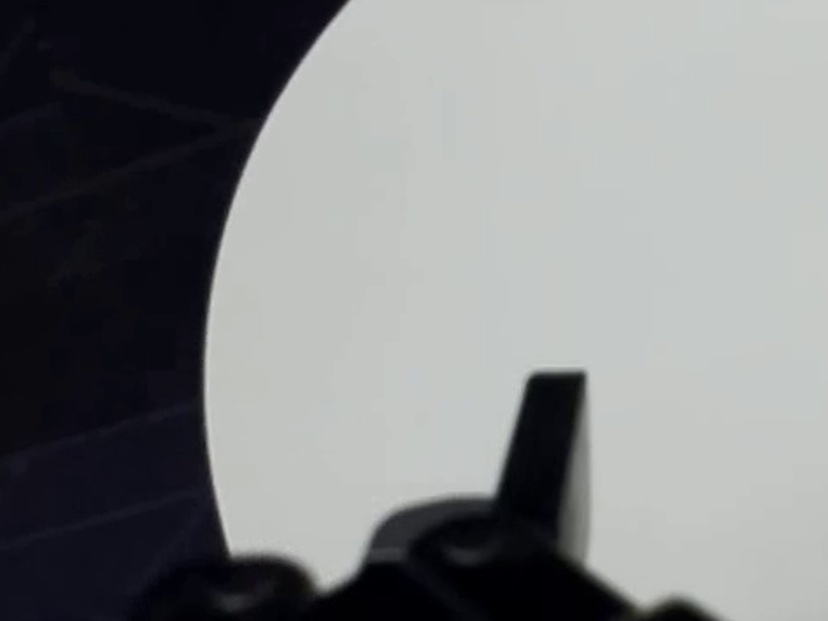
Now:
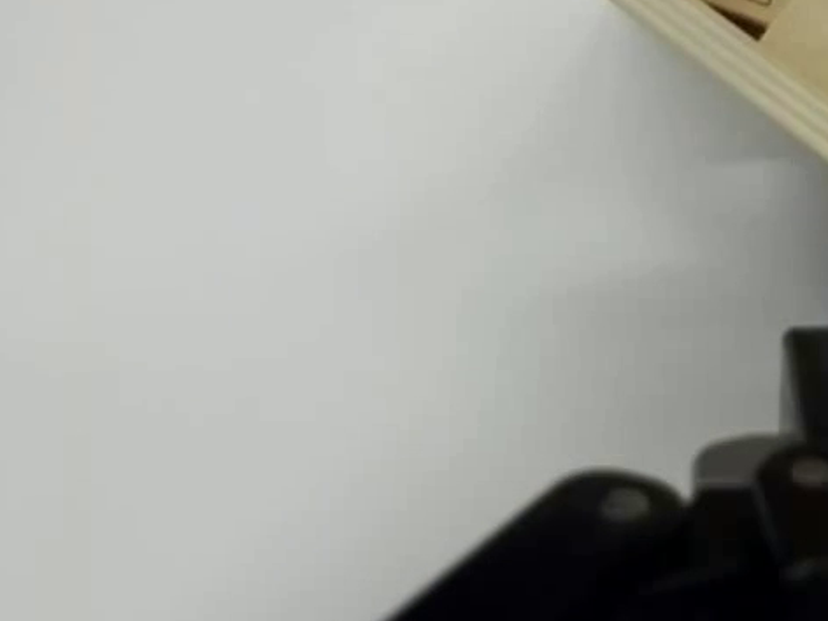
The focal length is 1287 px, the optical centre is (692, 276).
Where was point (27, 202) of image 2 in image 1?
[438, 442]
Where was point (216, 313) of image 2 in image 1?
[686, 567]
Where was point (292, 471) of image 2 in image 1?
out of view
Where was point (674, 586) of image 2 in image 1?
on the gripper
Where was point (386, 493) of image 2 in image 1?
out of view
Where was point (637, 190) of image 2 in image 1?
out of view
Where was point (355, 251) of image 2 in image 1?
out of view
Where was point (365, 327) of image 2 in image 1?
out of view
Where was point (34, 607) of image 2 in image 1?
out of view
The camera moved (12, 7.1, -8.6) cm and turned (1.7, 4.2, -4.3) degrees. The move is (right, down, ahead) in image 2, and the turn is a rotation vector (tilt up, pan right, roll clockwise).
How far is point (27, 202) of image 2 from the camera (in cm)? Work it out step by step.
Match in image 1: (438, 442)
Lens distortion: small
Corrected for the turn = (438, 442) rotated by (-1.7, -4.2, 4.3) degrees = (324, 461)
Parallax in x = 324 - 27 = 297 px
Pixels from centre = 324 - 692 = -368 px
Depth = (focal length · move right - pixels from centre · move ahead) / parallax = (1287 · 12 - (-368) · (-8.6)) / 297 = (15444 - 3164.8) / 297 = 12279.2 / 297 = 41.3 cm
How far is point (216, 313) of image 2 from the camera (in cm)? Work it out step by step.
Match in image 1: (686, 567)
Lens distortion: small
Corrected for the turn = (686, 567) rotated by (-1.7, -4.2, 4.3) degrees = (568, 604)
Parallax in x = 568 - 216 = 352 px
Pixels from centre = 568 - 692 = -124 px
Depth = (focal length · move right - pixels from centre · move ahead) / parallax = (1287 · 12 - (-124) · (-8.6)) / 352 = (15444 - 1066.4) / 352 = 14377.6 / 352 = 40.8 cm
